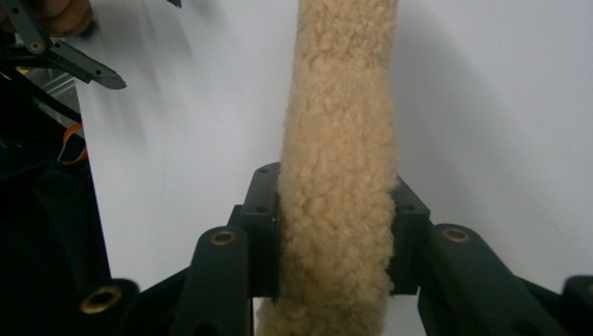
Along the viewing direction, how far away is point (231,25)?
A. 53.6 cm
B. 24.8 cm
B
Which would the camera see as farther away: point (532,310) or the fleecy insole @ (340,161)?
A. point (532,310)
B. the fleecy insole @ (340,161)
B
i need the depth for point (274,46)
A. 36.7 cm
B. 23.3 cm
B
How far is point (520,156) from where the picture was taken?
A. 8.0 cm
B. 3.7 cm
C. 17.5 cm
C
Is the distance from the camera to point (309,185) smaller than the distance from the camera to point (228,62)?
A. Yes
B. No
A
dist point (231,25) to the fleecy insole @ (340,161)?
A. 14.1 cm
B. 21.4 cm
B
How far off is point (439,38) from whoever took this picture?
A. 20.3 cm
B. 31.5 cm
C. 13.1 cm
A
